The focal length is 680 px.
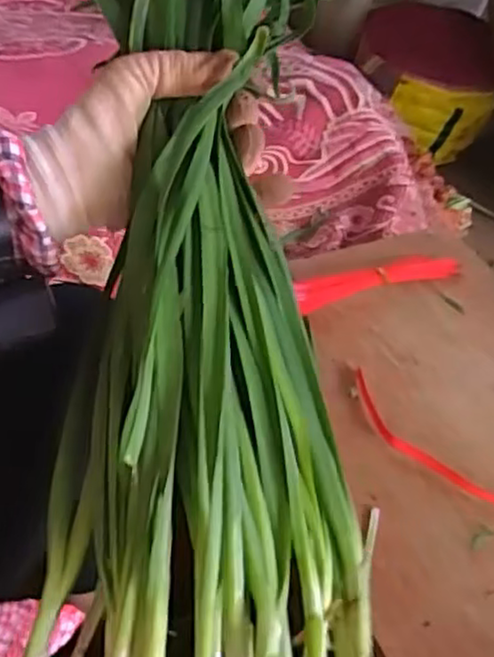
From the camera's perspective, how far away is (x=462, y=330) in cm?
74.7

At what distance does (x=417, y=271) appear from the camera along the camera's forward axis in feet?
2.597

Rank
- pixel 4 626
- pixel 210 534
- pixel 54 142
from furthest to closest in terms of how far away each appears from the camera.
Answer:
pixel 4 626, pixel 54 142, pixel 210 534

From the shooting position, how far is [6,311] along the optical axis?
13.56 inches

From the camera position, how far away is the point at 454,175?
150.5 centimetres

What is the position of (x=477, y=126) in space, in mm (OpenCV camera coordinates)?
(446, -400, 1411)

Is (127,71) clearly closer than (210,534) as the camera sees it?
No

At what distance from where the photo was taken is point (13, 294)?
34.6 cm

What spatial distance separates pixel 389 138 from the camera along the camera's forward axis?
0.968 m

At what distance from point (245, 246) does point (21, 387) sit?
8.20 inches

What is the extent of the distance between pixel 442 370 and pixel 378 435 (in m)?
0.114

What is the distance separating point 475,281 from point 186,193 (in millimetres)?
557

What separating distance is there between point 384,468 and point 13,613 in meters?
0.333

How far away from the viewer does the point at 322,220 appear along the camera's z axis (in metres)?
0.907

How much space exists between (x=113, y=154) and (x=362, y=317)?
434 millimetres

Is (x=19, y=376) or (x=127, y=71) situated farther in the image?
(x=19, y=376)

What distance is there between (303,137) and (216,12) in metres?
0.572

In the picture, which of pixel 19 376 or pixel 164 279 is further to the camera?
pixel 19 376

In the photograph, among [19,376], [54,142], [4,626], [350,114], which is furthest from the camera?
[350,114]

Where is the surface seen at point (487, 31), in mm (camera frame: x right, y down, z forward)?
(452, -572, 1372)

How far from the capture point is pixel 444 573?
1.841 feet

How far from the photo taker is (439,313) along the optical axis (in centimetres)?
75.8

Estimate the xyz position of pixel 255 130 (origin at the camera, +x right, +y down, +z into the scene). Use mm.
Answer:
(3, -108, 375)
